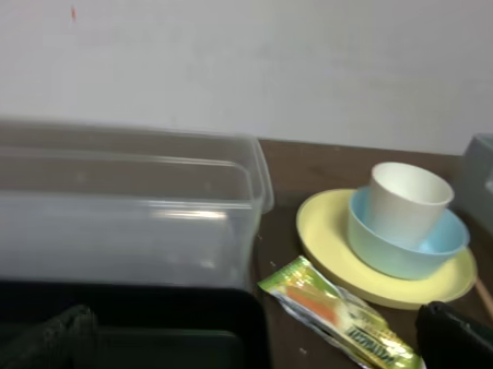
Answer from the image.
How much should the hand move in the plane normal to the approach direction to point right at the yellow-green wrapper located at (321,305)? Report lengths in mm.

Right by 58 mm, then down by 145 mm

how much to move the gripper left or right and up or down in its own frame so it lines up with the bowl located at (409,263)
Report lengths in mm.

Right by 144 mm, then down by 128 mm

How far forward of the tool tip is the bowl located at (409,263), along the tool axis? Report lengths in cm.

19.8 cm

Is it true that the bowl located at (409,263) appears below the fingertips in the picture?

No

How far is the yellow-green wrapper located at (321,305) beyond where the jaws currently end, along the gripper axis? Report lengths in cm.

16.2 cm

